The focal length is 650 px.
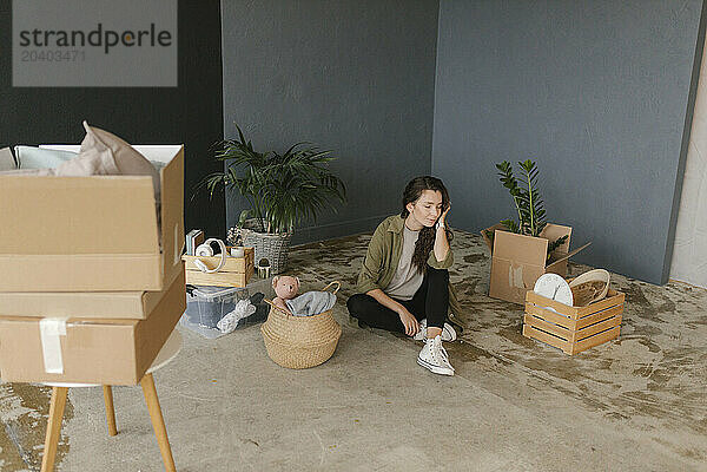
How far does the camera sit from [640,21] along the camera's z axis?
3881 mm

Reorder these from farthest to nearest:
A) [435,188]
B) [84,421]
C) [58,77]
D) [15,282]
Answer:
1. [58,77]
2. [435,188]
3. [84,421]
4. [15,282]

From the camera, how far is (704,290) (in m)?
3.85

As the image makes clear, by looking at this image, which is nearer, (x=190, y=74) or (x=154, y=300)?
(x=154, y=300)

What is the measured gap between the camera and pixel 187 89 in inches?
154

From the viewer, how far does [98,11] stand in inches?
139

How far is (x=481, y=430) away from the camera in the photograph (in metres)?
2.26

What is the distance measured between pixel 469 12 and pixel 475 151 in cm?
104

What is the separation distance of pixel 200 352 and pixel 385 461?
1.10m

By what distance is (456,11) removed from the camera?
4.98 metres

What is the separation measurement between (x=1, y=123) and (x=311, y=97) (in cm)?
193

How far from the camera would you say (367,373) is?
268 centimetres

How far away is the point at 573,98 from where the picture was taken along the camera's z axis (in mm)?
4297

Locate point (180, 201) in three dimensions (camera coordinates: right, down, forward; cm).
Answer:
(-45, -9, 168)

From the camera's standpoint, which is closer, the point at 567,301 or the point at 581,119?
the point at 567,301

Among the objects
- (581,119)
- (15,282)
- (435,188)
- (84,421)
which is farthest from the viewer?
(581,119)

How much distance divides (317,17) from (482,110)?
4.64 ft

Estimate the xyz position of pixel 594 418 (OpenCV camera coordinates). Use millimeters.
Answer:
(872, 659, 2355)

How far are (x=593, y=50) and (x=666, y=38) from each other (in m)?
0.47

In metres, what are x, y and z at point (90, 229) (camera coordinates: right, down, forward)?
(-0.57, -0.01, 1.41)

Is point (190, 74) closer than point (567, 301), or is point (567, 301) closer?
point (567, 301)

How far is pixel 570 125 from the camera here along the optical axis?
4.34 meters

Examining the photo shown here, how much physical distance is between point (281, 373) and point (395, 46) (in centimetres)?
303
